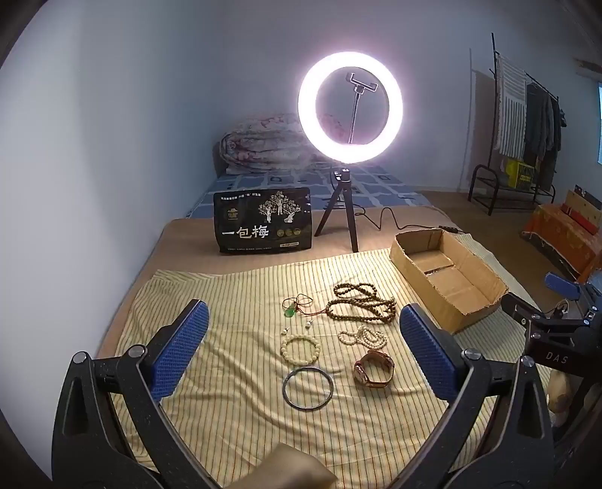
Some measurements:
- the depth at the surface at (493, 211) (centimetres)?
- Estimated at 156.4 centimetres.
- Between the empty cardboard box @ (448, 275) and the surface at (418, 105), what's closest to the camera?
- That would be the empty cardboard box @ (448, 275).
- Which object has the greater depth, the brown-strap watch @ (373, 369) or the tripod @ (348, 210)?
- Probably the tripod.
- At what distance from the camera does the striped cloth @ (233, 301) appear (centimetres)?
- The striped cloth @ (233, 301) sits about 42.0 centimetres away.
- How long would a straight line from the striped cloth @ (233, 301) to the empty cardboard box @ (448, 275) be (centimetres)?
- Roughly 47.1 centimetres in a straight line.
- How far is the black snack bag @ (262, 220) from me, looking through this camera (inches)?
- Close to 21.4 inches.
